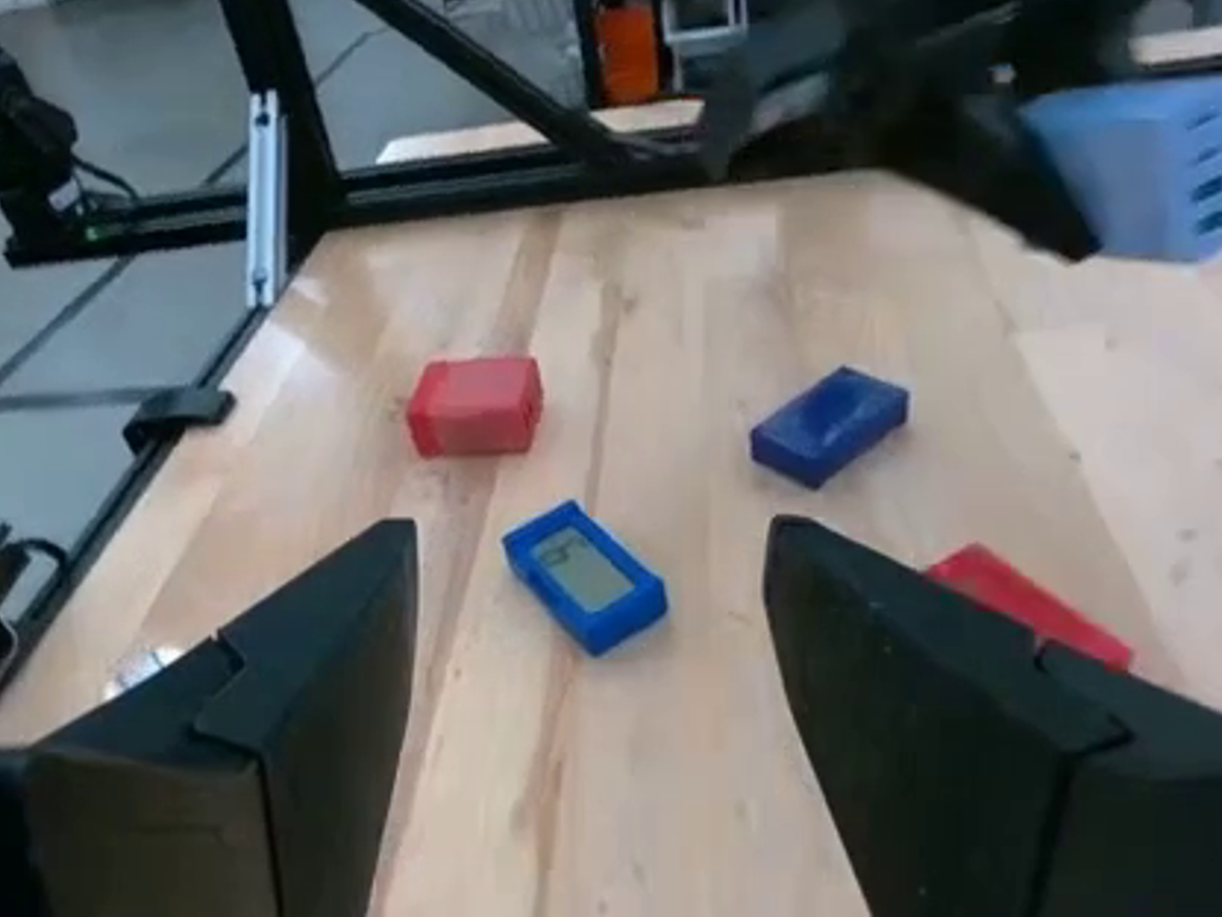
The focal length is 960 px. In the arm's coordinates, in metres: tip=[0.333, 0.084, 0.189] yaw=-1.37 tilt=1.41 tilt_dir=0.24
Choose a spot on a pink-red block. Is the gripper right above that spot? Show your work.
Pink-red block: at (477, 404)
Spot straight below the gripper: below the image
Error right in the image ≈ -0.052 m
Error up in the image ≈ 0.290 m
Image right, in the arm's axes = (cos(yaw), sin(yaw)) = (cos(-1.37), sin(-1.37)) = (0.199, -0.980)
Image up, in the arm's axes = (-sin(yaw), cos(yaw)) = (0.980, 0.199)
Move = error right · image right + error up · image up = -0.052 · (0.199, -0.980) + 0.290 · (0.980, 0.199) = (0.274, 0.109) m
New position = tip + move = (0.333, 0.084) + (0.274, 0.109) = (0.607, 0.193) m
Distance to move = √(0.274² + 0.109²) = 0.295 m
Lined up (within 0.02 m)? 0.295 ≥ 0.02, so no
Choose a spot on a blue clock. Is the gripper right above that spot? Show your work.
Blue clock: at (583, 574)
Spot straight below the gripper: below the image
Error right in the image ≈ -0.015 m
Error up in the image ≈ 0.188 m
Image right, in the arm's axes = (cos(yaw), sin(yaw)) = (cos(-1.37), sin(-1.37)) = (0.199, -0.980)
Image up, in the arm's axes = (-sin(yaw), cos(yaw)) = (0.980, 0.199)
Move = error right · image right + error up · image up = -0.015 · (0.199, -0.980) + 0.188 · (0.980, 0.199) = (0.181, 0.052) m
New position = tip + move = (0.333, 0.084) + (0.181, 0.052) = (0.514, 0.136) m
Distance to move = √(0.181² + 0.052²) = 0.188 m
Lined up (within 0.02 m)? 0.188 ≥ 0.02, so no
